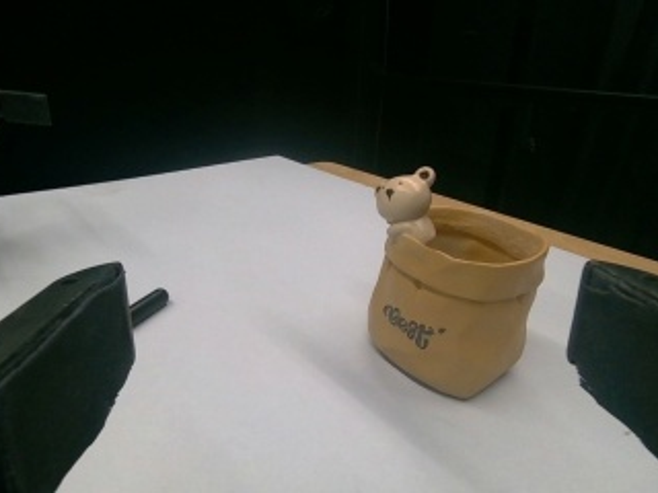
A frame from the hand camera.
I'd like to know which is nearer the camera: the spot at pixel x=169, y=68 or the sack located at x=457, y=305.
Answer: the sack located at x=457, y=305
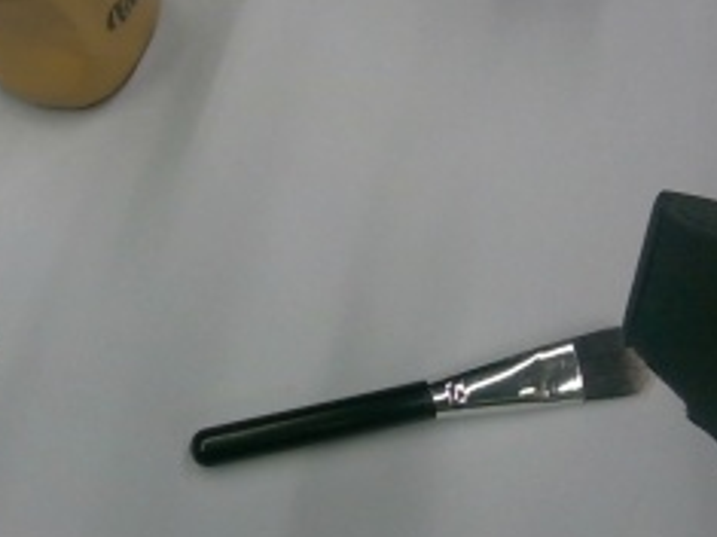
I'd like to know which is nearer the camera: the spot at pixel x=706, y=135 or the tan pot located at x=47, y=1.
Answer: the tan pot located at x=47, y=1
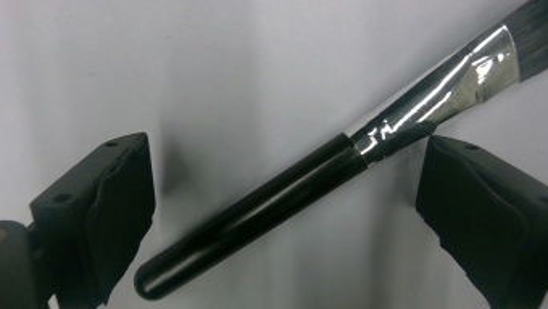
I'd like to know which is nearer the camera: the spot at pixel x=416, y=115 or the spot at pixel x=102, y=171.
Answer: the spot at pixel x=102, y=171
